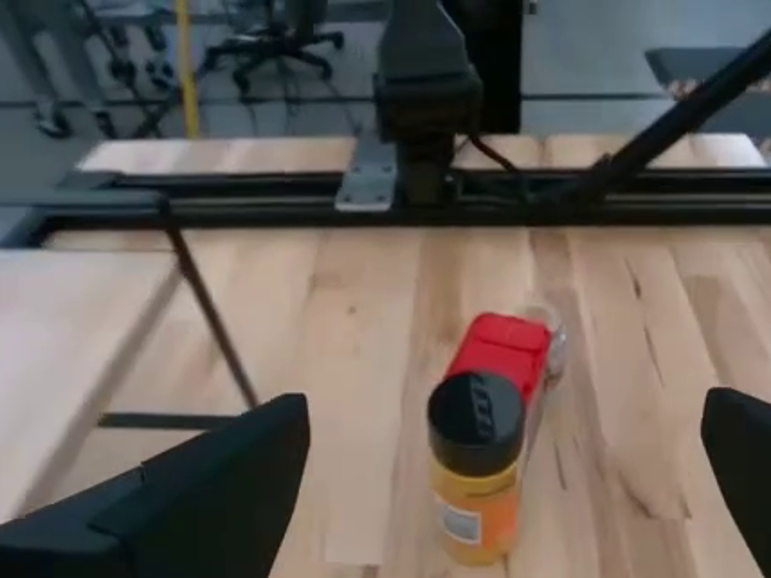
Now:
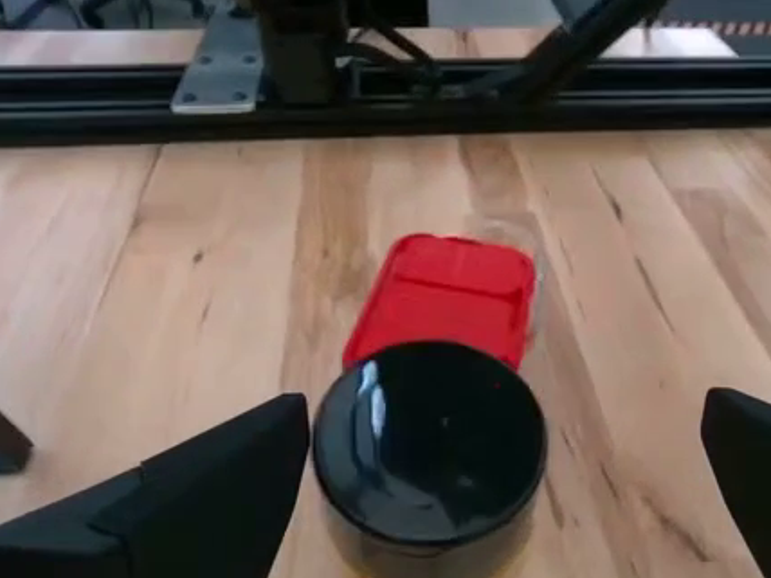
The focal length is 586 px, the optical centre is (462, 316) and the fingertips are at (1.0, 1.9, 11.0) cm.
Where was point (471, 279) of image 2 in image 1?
[514, 341]
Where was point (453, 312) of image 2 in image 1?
[502, 359]
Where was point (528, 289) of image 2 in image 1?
[545, 348]
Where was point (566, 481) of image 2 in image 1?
[571, 465]
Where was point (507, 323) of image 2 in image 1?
[530, 366]
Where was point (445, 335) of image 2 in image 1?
[497, 371]
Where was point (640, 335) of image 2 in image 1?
[637, 382]
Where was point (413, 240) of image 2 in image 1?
[484, 316]
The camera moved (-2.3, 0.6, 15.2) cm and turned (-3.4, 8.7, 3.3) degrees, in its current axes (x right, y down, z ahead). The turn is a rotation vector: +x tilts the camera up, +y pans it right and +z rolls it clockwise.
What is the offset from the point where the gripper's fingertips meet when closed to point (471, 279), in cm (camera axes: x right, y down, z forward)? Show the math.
Same point in image 1: (514, 341)
Lens distortion: small
Without the rotation = (514, 341) rotated by (3.4, -8.7, -3.3) degrees = (425, 306)
Parallax in x = 425 − 471 = -46 px
Pixels from centre = 425 − 462 = -37 px
Depth = (focal length × move right − pixels from centre × move ahead) / parallax = (586 × (-2.3) − (-37) × 15.2) / (-46) = (-1347.8 − (-562.4)) / (-46) = -785.4 / (-46) = 17.1 cm
Right of the camera = (x − centre x) × depth / focal length = (471 − 462) × 17.1 / 586 = 0.3 cm
Down from the camera = (y − centre y) × depth / focal length = (279 − 316) × 17.1 / 586 = -1.1 cm
From the fingertips = (right, down, depth) − fingertips = (0.3, -1.1, 17.1) − (1.0, 1.9, 11.0) = (-0.7, -3.0, 6.1) cm
Between the fingers? no
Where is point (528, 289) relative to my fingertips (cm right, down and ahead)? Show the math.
Same point in image 1: (545, 348)
Lens distortion: small
Without the rotation = (545, 348) rotated by (3.4, -8.7, -3.3) degrees = (456, 311)
Parallax in x = 456 − 528 = -72 px
Pixels from centre = 456 − 462 = -6 px
Depth = (focal length × move right − pixels from centre × move ahead) / parallax = (586 × (-2.3) − (-6) × 15.2) / (-72) = (-1347.8 − (-91.2)) / (-72) = -1256.6 / (-72) = 17.5 cm
Right of the camera = (x − centre x) × depth / focal length = (528 − 462) × 17.5 / 586 = 2.0 cm
Down from the camera = (y − centre y) × depth / focal length = (289 − 316) × 17.5 / 586 = -0.8 cm
From the fingertips = (right, down, depth) − fingertips = (2.0, -0.8, 17.5) − (1.0, 1.9, 11.0) = (1.0, -2.7, 6.5) cm
Between the fingers? no
